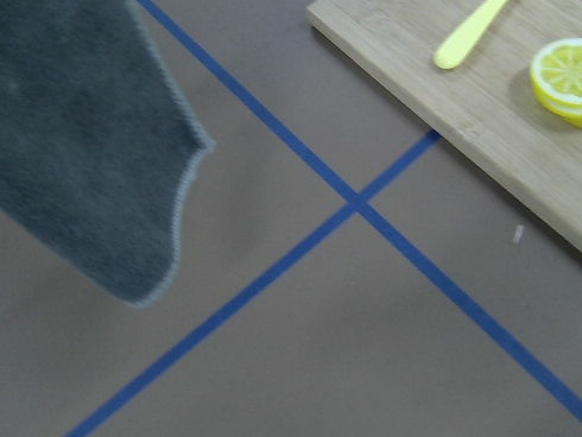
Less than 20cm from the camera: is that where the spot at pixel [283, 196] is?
no
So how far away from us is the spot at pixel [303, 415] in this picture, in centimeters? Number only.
33.6
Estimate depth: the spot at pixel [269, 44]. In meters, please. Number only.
0.480
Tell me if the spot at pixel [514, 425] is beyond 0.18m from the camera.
yes
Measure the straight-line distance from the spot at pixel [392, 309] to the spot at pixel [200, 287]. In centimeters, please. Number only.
13.5
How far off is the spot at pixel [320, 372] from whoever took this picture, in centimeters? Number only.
34.5
